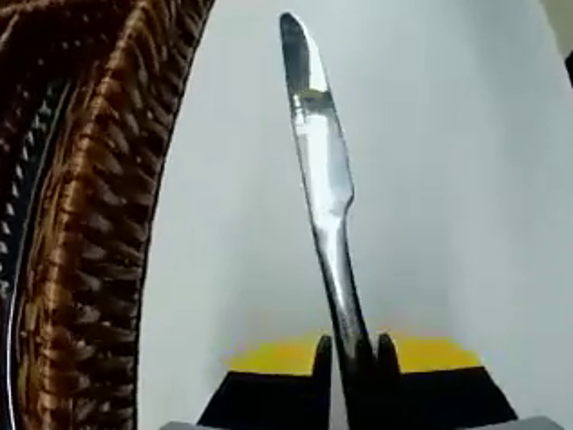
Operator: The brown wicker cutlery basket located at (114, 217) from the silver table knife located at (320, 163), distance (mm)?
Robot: 78 millimeters
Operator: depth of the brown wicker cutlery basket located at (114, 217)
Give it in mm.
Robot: 119 millimeters
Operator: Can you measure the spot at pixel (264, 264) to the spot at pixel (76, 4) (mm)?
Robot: 136 millimeters
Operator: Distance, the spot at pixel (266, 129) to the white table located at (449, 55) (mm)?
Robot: 96 millimeters
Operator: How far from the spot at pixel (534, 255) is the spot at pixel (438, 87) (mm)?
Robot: 86 millimeters
